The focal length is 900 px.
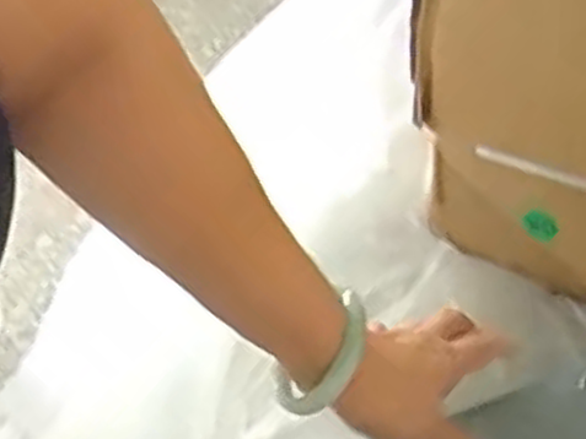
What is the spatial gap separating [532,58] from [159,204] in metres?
0.295

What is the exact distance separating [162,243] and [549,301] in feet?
1.265

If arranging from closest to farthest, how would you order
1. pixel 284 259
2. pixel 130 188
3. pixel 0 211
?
pixel 0 211 < pixel 130 188 < pixel 284 259

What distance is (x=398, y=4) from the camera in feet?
3.135

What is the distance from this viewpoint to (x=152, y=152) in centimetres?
39.4

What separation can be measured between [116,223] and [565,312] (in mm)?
413

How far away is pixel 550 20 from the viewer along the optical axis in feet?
1.854

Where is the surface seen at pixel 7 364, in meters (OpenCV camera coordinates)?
(-0.217, 0.109, 0.719)

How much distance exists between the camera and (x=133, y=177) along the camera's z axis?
15.85 inches

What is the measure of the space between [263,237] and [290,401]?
0.099 meters

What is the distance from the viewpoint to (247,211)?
1.420 feet

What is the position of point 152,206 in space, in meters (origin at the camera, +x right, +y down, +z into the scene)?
(-0.063, -0.006, 0.414)

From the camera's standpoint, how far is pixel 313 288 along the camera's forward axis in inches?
18.23

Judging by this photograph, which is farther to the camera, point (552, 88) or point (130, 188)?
point (552, 88)

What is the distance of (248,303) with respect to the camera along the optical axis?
451mm

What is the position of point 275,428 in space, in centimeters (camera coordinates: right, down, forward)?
(-1.0, 13.5, 61.2)

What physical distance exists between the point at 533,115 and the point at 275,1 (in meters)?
0.565

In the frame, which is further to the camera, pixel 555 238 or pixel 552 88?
pixel 555 238

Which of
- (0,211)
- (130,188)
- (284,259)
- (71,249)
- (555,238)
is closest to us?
(0,211)

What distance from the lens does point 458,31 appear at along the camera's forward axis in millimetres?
588

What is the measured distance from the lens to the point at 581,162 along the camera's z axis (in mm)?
596

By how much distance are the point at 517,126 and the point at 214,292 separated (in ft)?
0.888

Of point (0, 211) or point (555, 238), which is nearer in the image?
point (0, 211)
